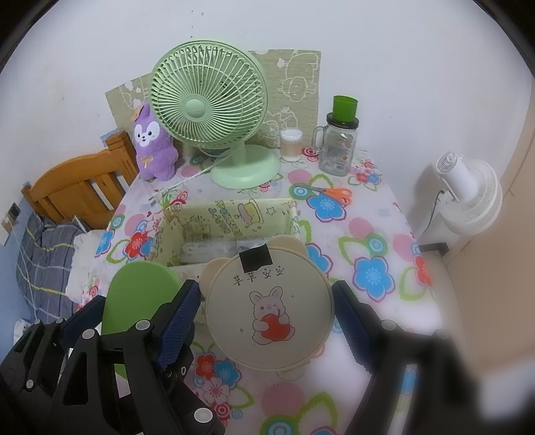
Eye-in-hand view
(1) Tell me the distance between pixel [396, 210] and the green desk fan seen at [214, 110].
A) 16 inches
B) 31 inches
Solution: A) 16 inches
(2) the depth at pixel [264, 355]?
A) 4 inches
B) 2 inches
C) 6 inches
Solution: A) 4 inches
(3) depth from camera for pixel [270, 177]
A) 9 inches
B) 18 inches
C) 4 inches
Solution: B) 18 inches
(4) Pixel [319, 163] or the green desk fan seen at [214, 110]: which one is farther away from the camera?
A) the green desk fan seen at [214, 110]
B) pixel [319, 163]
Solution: B) pixel [319, 163]
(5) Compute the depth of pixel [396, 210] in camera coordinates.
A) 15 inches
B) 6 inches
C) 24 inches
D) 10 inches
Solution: A) 15 inches
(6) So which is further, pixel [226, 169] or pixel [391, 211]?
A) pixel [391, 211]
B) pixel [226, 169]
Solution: B) pixel [226, 169]
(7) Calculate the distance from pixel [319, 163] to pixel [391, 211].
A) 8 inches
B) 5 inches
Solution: A) 8 inches
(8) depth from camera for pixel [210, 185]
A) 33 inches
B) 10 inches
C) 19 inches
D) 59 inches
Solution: C) 19 inches
